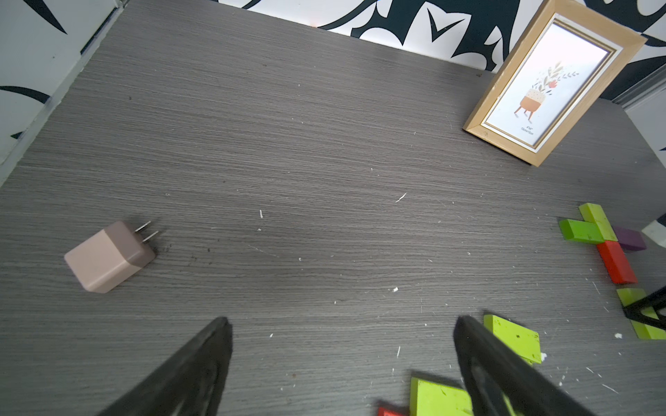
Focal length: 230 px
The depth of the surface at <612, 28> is 31.3 cm.
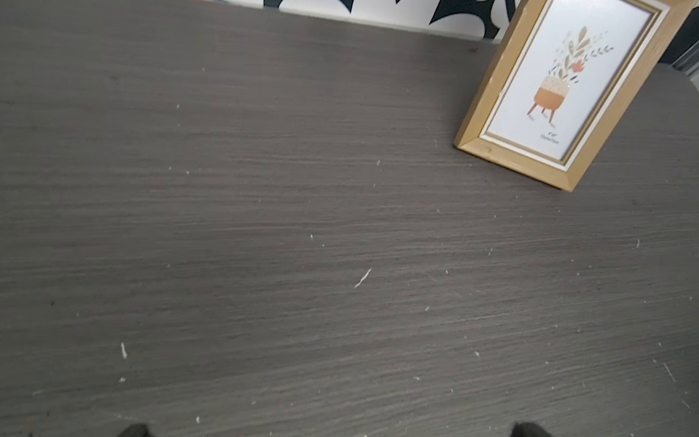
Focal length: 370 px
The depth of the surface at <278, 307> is 28.2 cm.
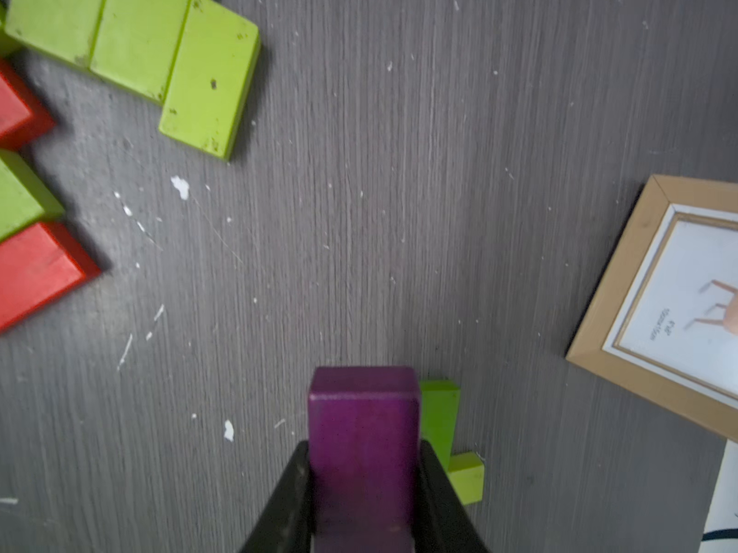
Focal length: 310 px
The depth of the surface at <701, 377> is 18.5 cm.
